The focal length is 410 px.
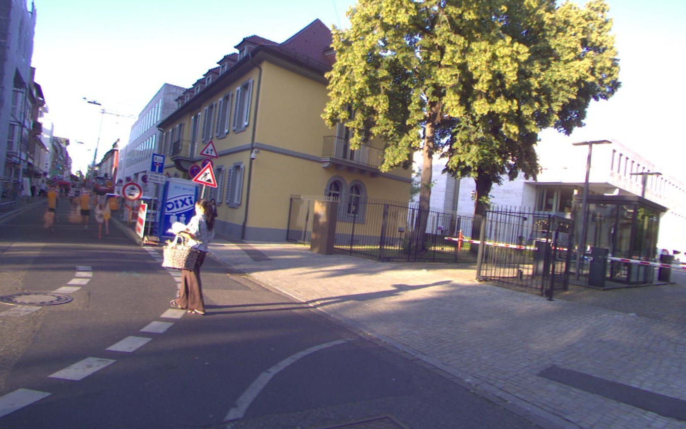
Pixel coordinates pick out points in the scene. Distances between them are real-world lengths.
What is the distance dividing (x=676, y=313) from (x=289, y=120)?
1556 cm

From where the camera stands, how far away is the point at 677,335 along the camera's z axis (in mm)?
7186

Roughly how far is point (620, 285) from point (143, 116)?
56279 millimetres

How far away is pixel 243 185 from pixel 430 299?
1255 cm

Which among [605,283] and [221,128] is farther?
[221,128]

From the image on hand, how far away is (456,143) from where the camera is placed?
696 inches

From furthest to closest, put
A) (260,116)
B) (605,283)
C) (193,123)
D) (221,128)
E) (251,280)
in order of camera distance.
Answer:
(193,123)
(221,128)
(260,116)
(605,283)
(251,280)

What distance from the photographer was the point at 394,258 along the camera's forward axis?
590 inches

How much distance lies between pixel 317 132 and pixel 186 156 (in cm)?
1427

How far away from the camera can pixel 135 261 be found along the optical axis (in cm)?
1008

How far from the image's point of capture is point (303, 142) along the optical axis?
19.8 m

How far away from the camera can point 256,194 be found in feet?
59.9

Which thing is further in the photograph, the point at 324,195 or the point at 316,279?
the point at 324,195

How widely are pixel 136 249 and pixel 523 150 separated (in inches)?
696

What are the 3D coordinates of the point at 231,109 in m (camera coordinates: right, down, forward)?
(-5.75, -5.22, 21.82)

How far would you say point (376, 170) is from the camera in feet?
72.7

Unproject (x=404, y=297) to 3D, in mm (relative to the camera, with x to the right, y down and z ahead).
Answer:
(1303, 1701, 8726)

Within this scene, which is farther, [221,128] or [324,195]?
[221,128]

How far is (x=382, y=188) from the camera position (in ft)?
77.6

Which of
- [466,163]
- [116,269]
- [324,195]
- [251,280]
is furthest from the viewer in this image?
[324,195]

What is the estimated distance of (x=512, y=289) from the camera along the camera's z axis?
10938mm

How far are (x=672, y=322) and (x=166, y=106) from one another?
43230 mm

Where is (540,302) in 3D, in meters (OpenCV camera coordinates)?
(4.62, 1.98, 9.49)
